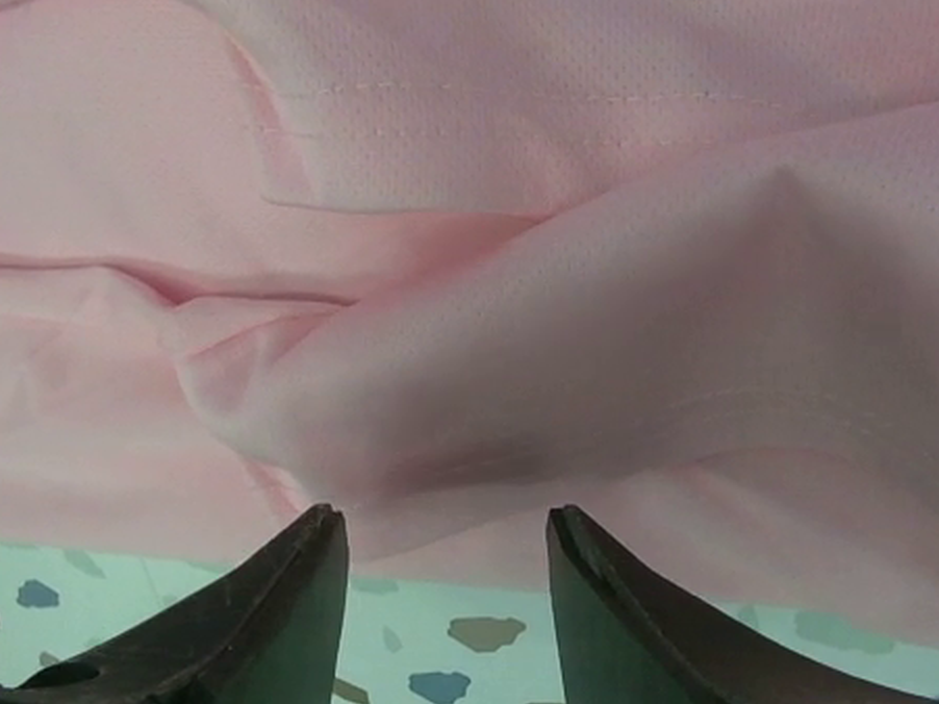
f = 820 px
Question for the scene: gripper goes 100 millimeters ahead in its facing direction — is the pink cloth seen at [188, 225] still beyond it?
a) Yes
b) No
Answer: b
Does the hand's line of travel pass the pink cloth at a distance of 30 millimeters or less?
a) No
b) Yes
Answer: a
